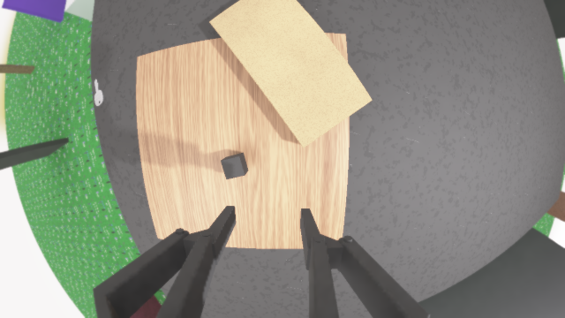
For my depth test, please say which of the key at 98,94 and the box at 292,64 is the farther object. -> the key
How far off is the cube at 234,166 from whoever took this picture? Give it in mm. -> around 210 mm
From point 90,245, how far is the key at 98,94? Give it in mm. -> around 2198 mm
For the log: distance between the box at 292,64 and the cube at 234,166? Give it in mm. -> around 116 mm
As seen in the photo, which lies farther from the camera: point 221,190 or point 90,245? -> point 90,245
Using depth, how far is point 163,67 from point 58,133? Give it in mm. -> around 2107 mm
